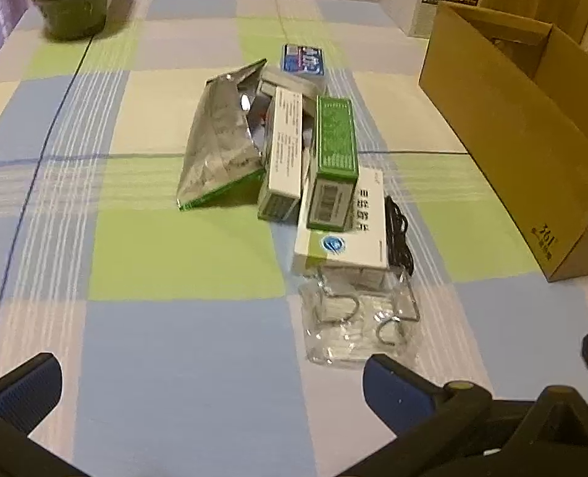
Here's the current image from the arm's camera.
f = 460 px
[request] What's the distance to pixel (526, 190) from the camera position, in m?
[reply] 0.413 m
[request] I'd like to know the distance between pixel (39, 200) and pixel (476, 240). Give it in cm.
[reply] 40.3 cm
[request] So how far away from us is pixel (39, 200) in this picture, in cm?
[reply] 36.7 cm
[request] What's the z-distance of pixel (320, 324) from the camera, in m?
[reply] 0.328 m
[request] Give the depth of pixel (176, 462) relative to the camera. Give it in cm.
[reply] 24.6 cm
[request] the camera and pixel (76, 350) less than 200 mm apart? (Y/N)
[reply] N
